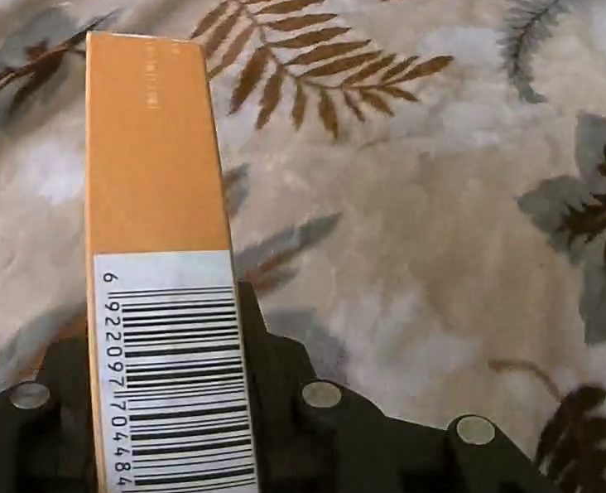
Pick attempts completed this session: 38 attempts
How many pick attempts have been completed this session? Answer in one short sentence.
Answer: 38 pick attempts have been completed this session.
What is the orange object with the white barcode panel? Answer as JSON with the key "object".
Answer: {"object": "box"}
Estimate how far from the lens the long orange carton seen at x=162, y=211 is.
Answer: Roughly 3.2 in
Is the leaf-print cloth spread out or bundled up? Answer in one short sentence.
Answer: The leaf-print cloth is spread out.
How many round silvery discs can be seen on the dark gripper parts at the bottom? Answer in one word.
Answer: Three
